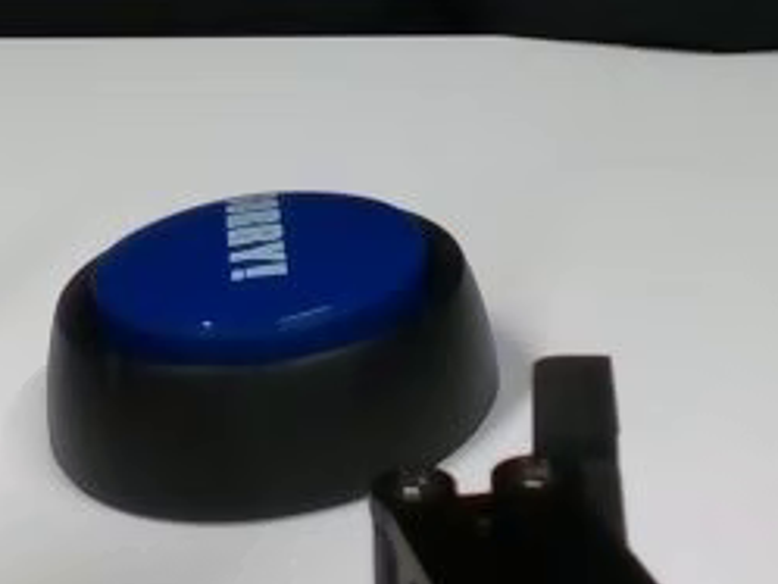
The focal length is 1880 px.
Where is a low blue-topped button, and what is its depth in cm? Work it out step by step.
Position in the image: (242, 279)
Opposite edges: (94, 301), (425, 254)
Size in the image = √((425 - 94)² + (301 - 254)²) = 334 px
Actual size ≈ 6.3 cm
Distance = focal length · actual size / size in the image = 1880 · 6.3 / 334 = 35.5 cm
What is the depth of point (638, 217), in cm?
46.0
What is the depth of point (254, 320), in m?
0.338
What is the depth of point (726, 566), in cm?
31.6
